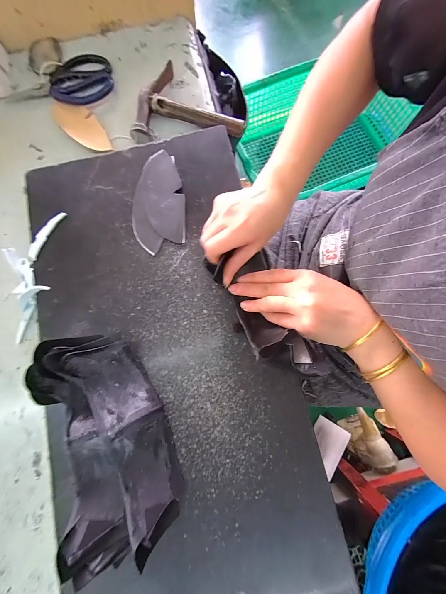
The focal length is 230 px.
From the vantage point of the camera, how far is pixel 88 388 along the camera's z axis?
0.25m

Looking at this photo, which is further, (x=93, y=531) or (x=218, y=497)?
(x=218, y=497)

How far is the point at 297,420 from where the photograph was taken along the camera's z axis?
261 millimetres

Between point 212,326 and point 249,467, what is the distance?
16.1 cm

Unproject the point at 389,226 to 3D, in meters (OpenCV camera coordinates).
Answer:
(0.142, -0.059, 0.201)

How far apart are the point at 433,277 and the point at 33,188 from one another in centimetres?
46.7

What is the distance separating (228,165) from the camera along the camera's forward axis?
13.55 inches

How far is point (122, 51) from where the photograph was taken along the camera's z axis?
1.385 feet

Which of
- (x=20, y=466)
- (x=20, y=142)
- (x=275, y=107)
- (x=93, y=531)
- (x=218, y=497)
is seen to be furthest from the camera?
(x=275, y=107)

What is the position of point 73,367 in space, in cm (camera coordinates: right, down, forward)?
(-15.3, 7.3, 23.8)

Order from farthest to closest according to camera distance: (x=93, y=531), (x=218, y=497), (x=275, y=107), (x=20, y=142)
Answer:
1. (x=275, y=107)
2. (x=20, y=142)
3. (x=218, y=497)
4. (x=93, y=531)

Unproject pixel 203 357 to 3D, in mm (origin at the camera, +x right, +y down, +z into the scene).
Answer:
(-23, 75, 282)

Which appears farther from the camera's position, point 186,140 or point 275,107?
point 275,107

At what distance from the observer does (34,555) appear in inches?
10.57

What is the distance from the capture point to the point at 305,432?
0.26m

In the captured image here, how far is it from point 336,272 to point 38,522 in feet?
1.61

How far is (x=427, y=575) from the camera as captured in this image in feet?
1.23

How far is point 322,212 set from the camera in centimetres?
40.1

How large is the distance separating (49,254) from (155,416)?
0.25 meters

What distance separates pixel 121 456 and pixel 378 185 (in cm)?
35.6

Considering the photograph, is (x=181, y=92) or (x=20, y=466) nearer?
(x=20, y=466)

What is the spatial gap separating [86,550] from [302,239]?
0.45m

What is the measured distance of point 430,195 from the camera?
0.558ft
